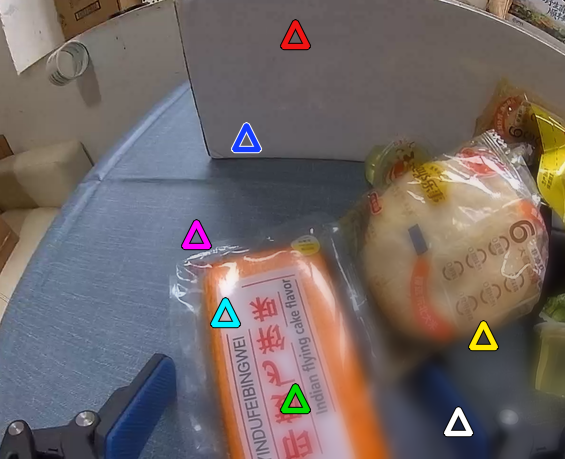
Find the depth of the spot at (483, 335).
0.108 m.
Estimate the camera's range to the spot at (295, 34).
0.132 m.
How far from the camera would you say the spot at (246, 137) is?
0.190 m.
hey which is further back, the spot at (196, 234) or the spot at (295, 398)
The spot at (196, 234).
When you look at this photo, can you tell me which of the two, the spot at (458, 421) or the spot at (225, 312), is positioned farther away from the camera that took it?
The spot at (225, 312).
